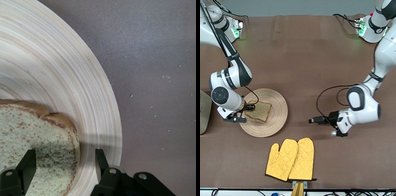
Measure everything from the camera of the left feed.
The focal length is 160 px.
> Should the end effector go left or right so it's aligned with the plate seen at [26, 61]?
left
